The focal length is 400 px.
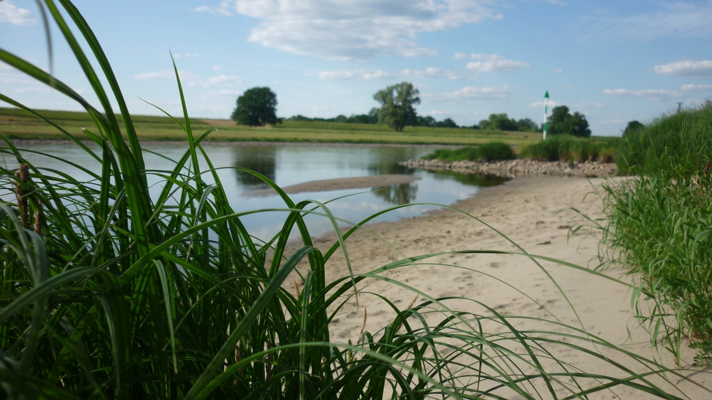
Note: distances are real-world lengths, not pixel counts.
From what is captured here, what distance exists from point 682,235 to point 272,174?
1361 cm

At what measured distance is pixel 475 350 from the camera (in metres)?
1.90

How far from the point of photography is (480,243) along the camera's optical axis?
485 centimetres

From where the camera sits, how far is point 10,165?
661 cm

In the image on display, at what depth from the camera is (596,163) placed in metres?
16.9

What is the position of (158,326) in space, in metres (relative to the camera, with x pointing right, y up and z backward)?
(-0.30, -0.19, -0.61)

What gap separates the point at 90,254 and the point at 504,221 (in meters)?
6.23

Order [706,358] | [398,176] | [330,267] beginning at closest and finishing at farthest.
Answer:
1. [706,358]
2. [330,267]
3. [398,176]

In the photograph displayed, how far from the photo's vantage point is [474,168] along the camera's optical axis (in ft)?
64.3

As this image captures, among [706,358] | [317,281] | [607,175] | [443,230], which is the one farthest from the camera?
[443,230]

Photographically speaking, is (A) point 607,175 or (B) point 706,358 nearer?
(B) point 706,358

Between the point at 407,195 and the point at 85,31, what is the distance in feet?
33.7

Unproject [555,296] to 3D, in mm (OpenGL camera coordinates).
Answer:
(1271, -616, -2574)

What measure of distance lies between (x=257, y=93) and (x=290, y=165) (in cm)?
4162

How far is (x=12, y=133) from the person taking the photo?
6199 mm

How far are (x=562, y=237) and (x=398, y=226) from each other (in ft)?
9.81

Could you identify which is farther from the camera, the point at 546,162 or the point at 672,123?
the point at 546,162

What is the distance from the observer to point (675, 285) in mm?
1722

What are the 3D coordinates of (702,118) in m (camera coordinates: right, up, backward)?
(2.18, 0.51, -2.54)

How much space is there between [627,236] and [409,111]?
6356 cm

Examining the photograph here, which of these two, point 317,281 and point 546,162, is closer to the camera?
point 317,281

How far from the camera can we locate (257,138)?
127 feet

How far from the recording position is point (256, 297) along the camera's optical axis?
847 millimetres
